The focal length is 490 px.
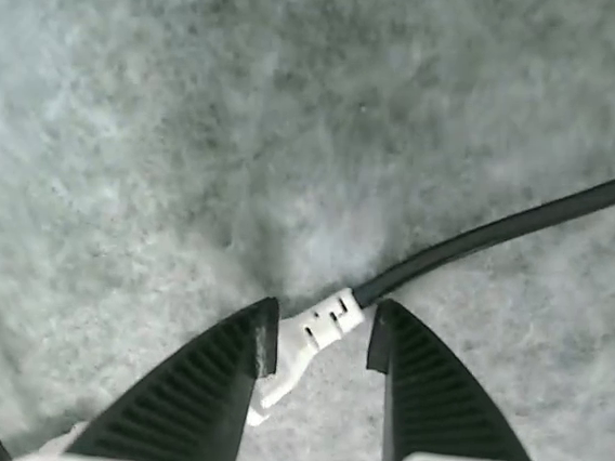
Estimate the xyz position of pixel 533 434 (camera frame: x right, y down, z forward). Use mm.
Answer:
(66, 59, 141)

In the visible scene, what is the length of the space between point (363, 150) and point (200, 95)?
0.04m

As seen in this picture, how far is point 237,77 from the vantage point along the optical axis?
0.330ft

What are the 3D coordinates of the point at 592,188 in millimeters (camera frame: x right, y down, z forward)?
(63, -9, 109)

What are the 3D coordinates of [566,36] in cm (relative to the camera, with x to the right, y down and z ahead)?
(5.1, -3.8, 9.6)

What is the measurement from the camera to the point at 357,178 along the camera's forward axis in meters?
0.11

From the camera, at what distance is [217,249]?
0.12 metres

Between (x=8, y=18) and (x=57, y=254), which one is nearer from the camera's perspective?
(x=8, y=18)

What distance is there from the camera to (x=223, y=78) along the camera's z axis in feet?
0.33

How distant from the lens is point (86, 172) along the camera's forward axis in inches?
4.35

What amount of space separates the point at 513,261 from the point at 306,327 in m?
0.05

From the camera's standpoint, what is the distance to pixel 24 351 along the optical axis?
0.437 feet

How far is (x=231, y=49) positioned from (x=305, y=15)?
0.053 feet

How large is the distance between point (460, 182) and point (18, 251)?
106 millimetres

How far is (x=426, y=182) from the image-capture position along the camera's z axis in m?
0.11

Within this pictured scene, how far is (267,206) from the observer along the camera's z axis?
11.3 centimetres

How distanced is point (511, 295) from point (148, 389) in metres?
0.09

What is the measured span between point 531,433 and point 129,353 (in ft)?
0.38

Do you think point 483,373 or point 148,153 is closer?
point 148,153

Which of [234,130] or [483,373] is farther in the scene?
[483,373]

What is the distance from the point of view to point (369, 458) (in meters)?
0.15
